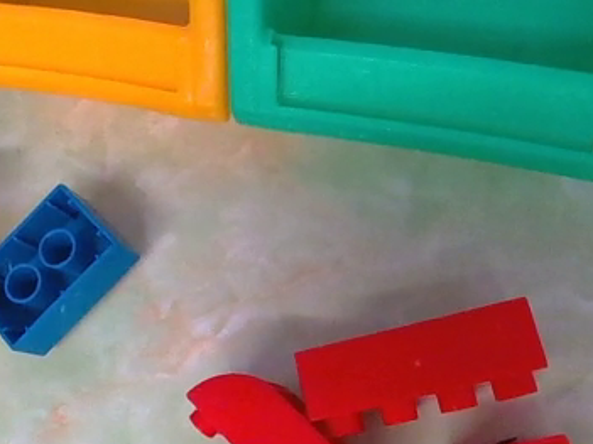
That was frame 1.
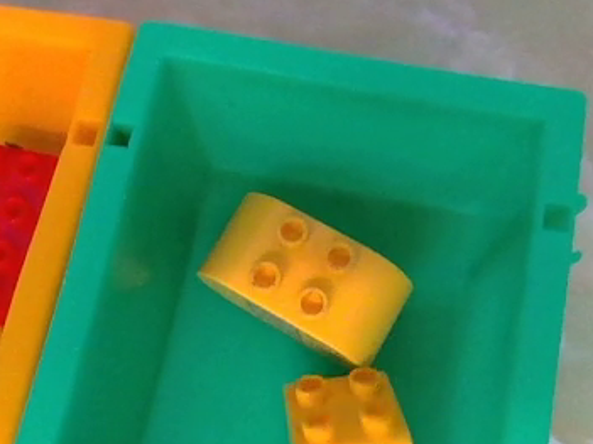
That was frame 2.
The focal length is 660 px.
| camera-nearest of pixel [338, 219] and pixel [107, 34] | pixel [107, 34] |
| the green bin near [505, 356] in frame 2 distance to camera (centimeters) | 16 |
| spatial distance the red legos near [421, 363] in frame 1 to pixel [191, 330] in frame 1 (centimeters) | 8 |
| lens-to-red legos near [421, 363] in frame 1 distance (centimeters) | 17 |
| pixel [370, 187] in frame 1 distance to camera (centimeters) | 22 |
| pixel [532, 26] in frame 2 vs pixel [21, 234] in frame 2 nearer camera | pixel [21, 234] in frame 2 |
